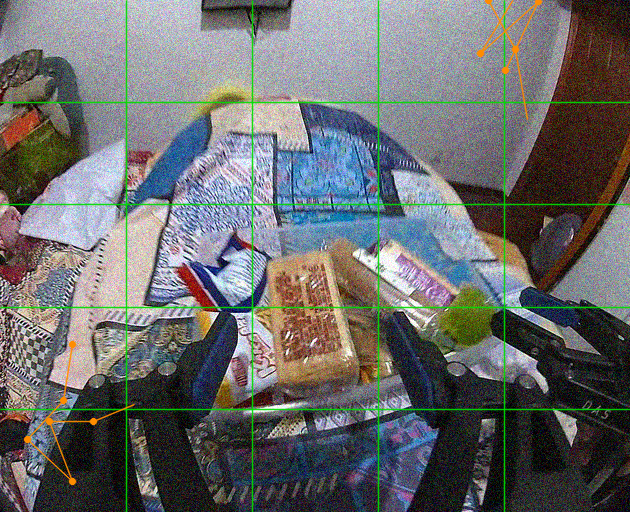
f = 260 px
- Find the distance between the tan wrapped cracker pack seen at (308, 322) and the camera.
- 12.5cm
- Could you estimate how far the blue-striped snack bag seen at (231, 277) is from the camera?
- 18.2cm
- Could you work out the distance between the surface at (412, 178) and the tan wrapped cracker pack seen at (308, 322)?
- 46.7cm
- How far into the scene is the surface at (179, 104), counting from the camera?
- 103.8cm
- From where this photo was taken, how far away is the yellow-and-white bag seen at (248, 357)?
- 15.0cm
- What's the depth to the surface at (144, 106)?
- 98.2cm
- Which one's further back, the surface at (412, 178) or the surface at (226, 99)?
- the surface at (226, 99)
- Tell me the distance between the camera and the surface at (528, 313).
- 28.0cm
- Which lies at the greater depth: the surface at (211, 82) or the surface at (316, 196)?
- the surface at (211, 82)
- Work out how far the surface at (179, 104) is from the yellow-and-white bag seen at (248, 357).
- 136.6cm
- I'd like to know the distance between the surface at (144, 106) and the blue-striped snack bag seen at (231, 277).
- 138.4cm
